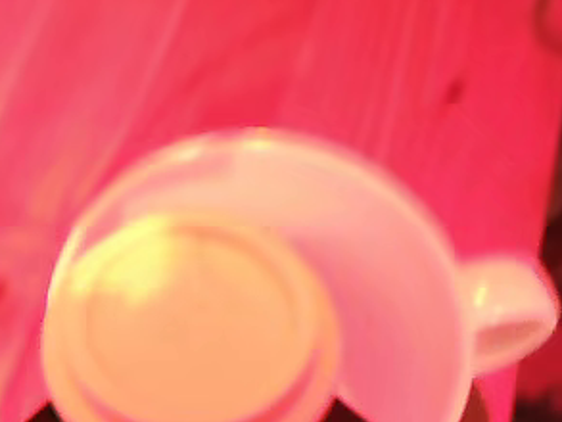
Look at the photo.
[request] What depth does the camera see pixel (434, 139) at? [millimeters] No need to be exact.
[reply] Around 288 mm.
[request] How far from the camera would you say pixel (457, 307) is? [millimeters] No need to be exact.
[reply] Estimated at 177 mm.
[request] Find the depth of pixel (58, 177). [millimeters] No need to be exact.
[reply] Maybe 267 mm.
